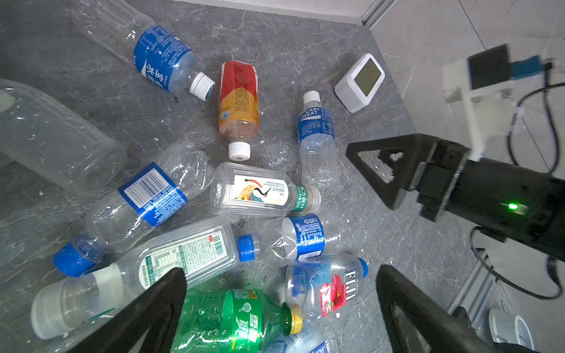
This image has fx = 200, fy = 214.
Question: If the Fiji bottle at (324, 287) is struck on the side facing toward the green bottle at (232, 318), which way does it get knocked from the camera's view, left or right?
Answer: right

Question: Is the green bottle at (232, 318)'s pixel column index in the image higher than the Fiji bottle at (324, 287)'s?
Answer: no

